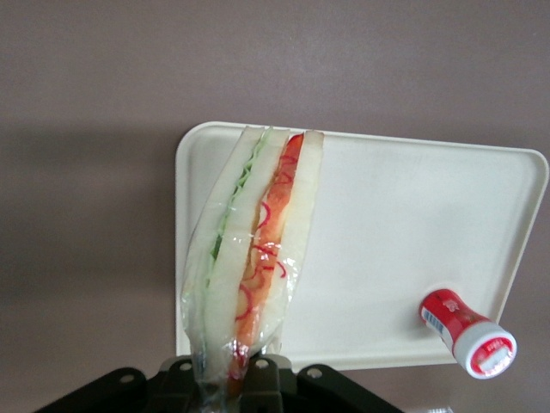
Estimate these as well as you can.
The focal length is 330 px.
Give me the range from the camera to the bottle. [m] -> around 0.331 m
Identify whichever of the tray and the sandwich lies farther from the camera. -> the tray
I'd like to know the width of the bottle. [m] -> around 0.048 m
